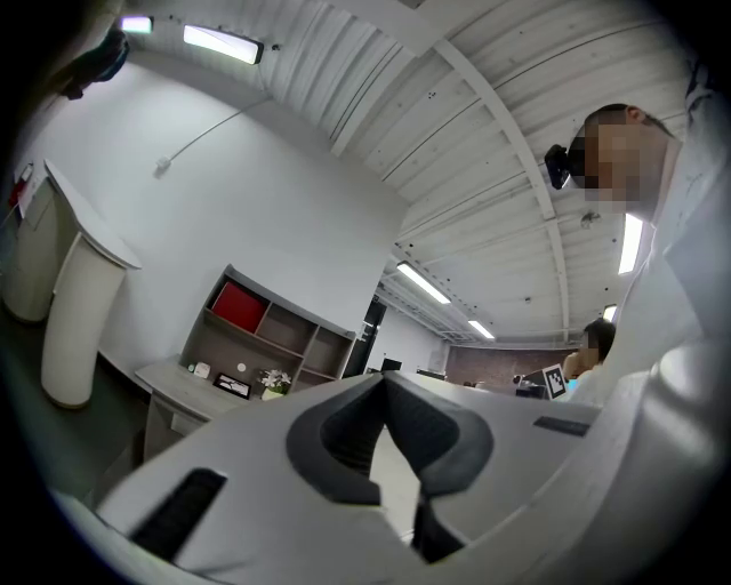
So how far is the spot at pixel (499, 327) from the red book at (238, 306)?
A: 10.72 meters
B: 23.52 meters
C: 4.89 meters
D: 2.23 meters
C

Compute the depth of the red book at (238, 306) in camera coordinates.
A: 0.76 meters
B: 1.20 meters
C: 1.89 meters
A

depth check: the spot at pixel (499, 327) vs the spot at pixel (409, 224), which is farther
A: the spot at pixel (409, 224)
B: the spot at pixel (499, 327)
B

